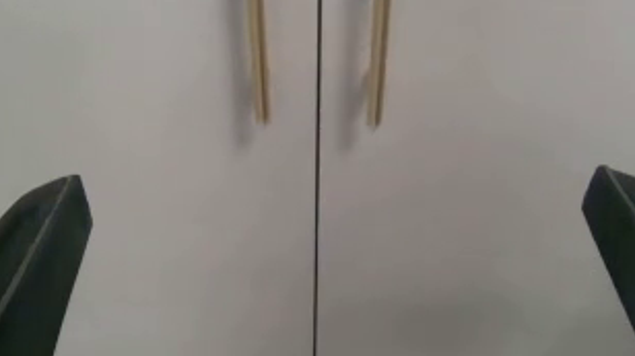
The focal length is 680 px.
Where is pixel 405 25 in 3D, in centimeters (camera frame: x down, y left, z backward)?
(-9.5, -5.5, -43.4)

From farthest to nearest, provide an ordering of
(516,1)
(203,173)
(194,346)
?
(194,346) → (203,173) → (516,1)

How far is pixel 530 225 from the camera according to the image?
1.798ft

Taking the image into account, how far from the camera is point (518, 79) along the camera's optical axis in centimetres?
46.1

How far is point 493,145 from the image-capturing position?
0.49m

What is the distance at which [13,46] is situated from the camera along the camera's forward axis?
0.44 metres

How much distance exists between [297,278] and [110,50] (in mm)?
251

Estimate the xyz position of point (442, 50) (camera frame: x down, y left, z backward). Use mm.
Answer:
(-82, -80, -446)

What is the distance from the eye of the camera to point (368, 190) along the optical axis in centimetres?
52.0

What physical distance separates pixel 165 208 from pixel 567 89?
0.31m

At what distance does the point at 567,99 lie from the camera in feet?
1.55

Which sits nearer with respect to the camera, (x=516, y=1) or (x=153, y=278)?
(x=516, y=1)

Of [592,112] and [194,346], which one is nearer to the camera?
[592,112]

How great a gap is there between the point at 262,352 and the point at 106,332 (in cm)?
15.3

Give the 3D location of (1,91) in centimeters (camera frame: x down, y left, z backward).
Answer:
(-6.0, 22.1, -46.6)

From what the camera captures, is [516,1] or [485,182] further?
[485,182]

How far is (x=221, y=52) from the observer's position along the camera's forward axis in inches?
17.57

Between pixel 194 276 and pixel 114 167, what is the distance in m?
0.13

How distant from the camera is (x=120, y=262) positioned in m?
0.57

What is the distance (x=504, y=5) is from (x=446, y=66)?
52 millimetres

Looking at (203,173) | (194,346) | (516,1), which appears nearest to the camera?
(516,1)

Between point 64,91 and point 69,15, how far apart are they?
0.06 m

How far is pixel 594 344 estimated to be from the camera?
2.149 ft
